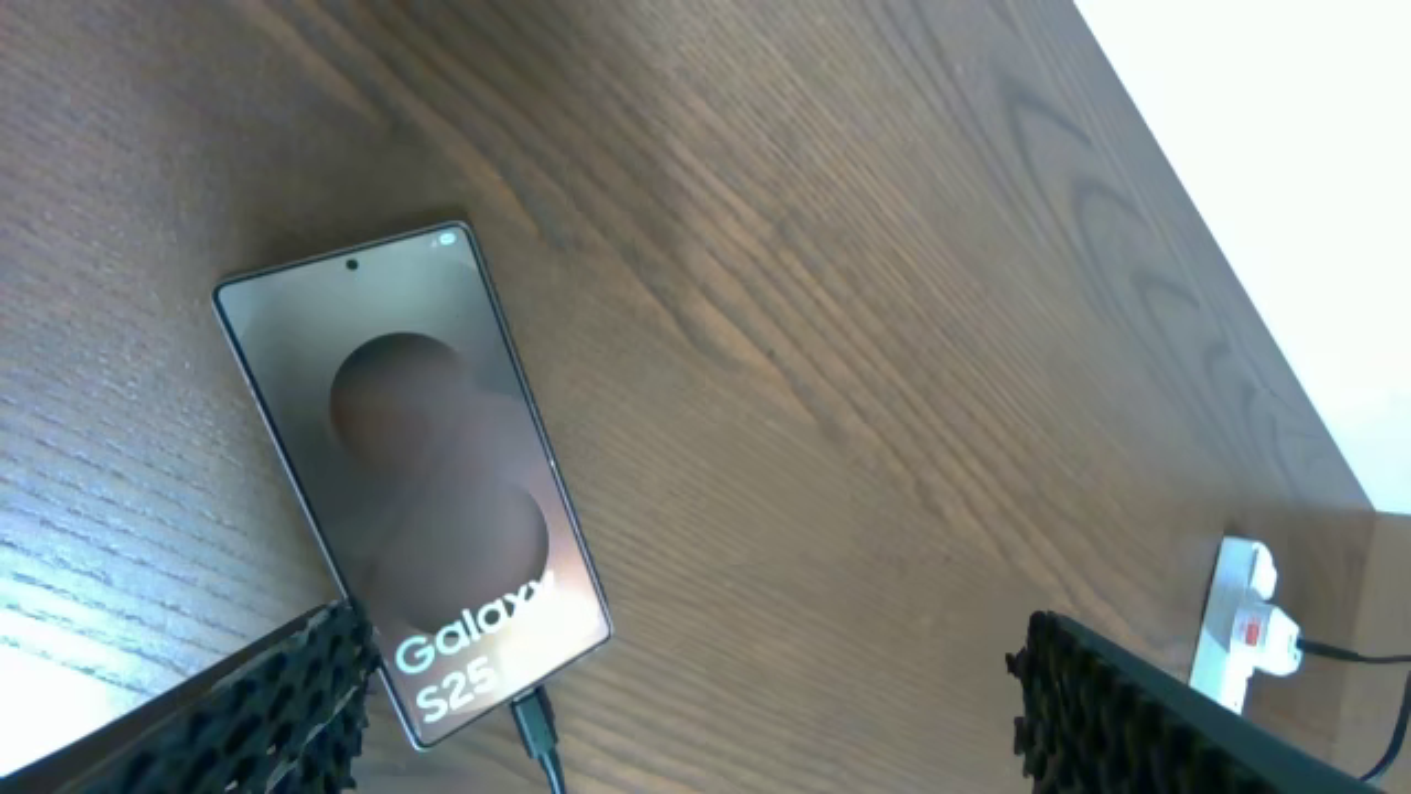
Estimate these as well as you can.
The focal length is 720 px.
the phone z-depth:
222 mm
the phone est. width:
79 mm
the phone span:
159 mm
